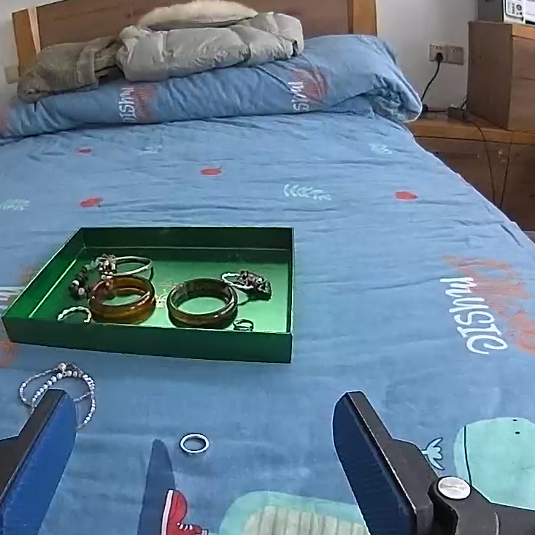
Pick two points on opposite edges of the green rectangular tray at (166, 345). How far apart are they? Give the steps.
Real span ≈ 31.5 cm
Edges: (22, 290), (293, 295)
Span in pixels = √((293 - 22)² + (295 - 290)²) = 271 px
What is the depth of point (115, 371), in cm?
41.4
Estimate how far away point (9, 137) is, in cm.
143.1
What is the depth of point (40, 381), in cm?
40.8
